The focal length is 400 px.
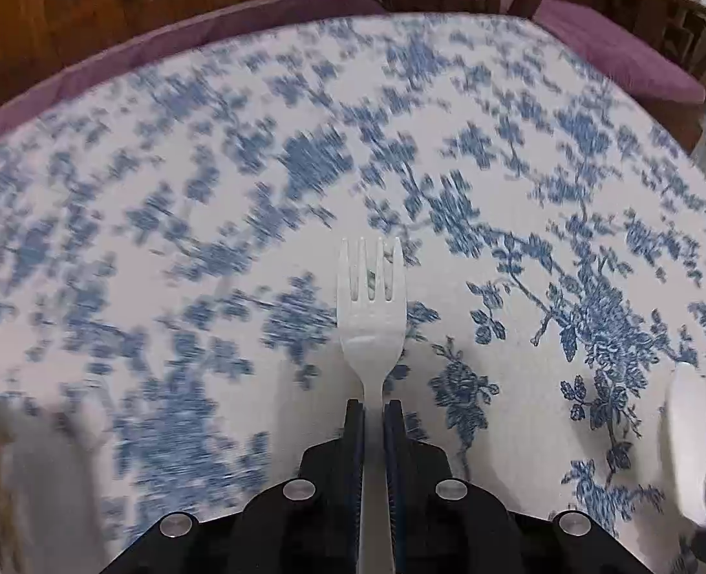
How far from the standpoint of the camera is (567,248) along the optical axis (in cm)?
21.6

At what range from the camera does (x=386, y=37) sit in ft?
1.26

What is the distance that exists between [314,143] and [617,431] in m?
0.26

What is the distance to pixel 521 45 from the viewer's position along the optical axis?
388mm

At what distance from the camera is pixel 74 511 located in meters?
0.14

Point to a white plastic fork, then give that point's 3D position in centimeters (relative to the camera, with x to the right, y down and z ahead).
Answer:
(370,314), at (0.7, 1.0, 15.1)

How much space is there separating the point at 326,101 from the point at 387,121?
5.9cm

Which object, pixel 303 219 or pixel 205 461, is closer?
pixel 205 461

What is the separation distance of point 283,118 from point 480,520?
0.30 meters

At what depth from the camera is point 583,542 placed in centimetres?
5.4

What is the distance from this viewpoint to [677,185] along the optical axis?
0.842 feet

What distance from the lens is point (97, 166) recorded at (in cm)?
27.9

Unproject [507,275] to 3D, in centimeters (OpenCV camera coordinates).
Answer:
(8.4, -0.7, 20.6)

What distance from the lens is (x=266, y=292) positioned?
204mm

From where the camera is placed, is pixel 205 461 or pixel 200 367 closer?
pixel 205 461

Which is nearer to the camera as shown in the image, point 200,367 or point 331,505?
point 331,505

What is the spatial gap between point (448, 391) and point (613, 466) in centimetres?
9.3

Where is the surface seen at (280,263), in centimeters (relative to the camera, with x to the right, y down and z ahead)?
(-3.9, -1.3, 21.4)
